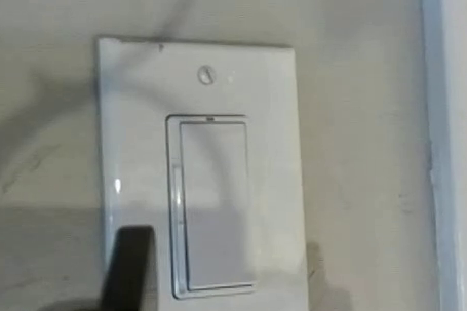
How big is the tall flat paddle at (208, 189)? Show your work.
Actual size ~ 6.5 cm
Edge pixels: (206, 115), (213, 293)
Size in the image = sqrt((213 - 206)**2 + (293 - 115)**2) = 178 px
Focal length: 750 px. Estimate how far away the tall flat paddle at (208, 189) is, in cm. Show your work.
Distance from the camera = focal length * actual size / size in the image = 750 * 6.5 / 178 = 27.4 cm
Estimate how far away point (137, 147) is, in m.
0.268
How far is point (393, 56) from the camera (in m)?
0.323
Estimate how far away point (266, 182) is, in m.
0.287
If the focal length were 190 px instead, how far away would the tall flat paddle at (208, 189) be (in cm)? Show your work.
Distance from the camera = focal length * actual size / size in the image = 190 * 6.5 / 178 = 6.9 cm
